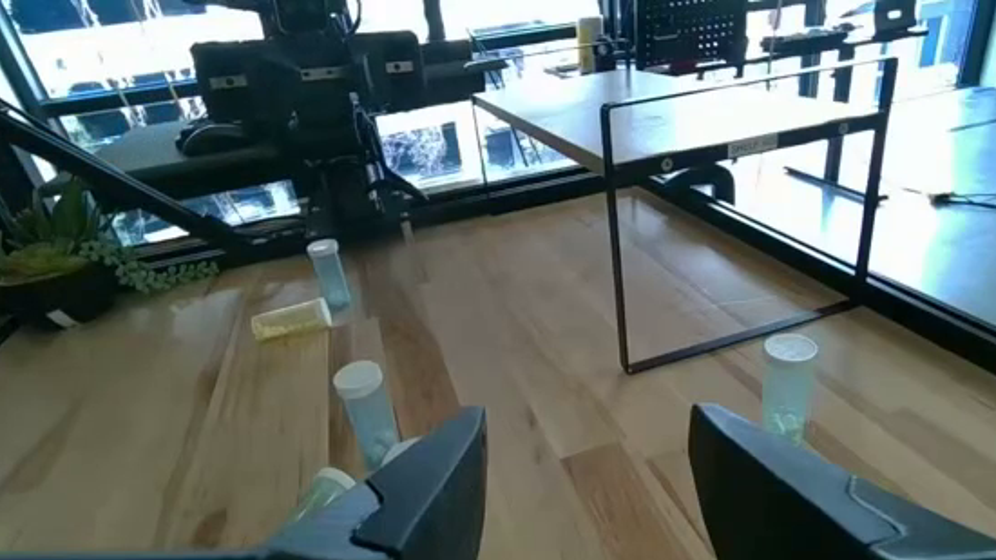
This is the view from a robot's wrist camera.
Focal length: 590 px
- What's the camera's distance to the white bottle cap at pixel <359, 377> in mm?
- about 332 millimeters
- sideways offset the white bottle cap at pixel <359, 377> vs gripper
[mm]
- left 115 millimeters
